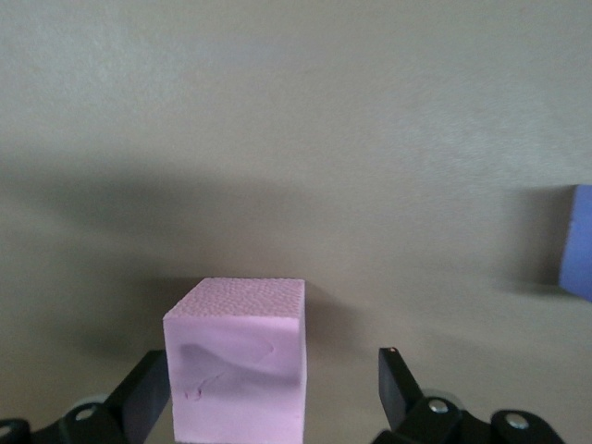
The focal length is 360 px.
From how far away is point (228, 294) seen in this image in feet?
0.599

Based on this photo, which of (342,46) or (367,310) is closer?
(342,46)

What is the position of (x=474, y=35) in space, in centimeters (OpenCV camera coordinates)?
(9.4, -9.9, 18.8)

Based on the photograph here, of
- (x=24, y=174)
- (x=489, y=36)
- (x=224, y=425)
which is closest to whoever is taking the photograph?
(x=224, y=425)

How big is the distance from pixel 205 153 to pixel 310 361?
0.140m

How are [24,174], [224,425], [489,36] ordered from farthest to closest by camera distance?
[24,174], [489,36], [224,425]

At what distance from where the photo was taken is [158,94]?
201 millimetres

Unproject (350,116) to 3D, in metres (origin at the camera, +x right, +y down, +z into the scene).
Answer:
(0.029, -0.059, 0.197)

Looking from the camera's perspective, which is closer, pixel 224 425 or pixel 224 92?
pixel 224 425

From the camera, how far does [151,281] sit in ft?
0.715

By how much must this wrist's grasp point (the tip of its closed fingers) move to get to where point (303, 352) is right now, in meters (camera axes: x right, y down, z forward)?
(0.014, 0.008, 0.024)

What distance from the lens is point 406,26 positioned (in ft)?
0.620

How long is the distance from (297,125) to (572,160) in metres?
0.152

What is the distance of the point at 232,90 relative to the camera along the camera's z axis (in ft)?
0.652

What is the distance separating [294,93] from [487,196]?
12.2 centimetres

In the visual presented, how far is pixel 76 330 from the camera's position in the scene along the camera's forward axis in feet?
0.738

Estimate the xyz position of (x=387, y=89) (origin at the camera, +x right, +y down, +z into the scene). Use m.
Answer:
(0.048, -0.073, 0.194)

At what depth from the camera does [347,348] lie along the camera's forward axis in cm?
21.7

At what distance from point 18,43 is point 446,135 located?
9.67 inches

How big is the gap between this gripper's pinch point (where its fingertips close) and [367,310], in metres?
0.072

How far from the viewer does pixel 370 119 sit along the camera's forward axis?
0.646ft

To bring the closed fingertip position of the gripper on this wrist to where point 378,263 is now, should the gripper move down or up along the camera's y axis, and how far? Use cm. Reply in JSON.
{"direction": "up", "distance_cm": 3.7}

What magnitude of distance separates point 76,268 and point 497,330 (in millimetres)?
257

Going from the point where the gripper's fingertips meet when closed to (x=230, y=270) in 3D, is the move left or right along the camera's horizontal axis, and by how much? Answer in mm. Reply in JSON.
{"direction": "left", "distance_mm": 29}

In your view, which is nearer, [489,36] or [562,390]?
[489,36]

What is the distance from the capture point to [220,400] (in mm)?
159

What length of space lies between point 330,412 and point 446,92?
0.660 ft
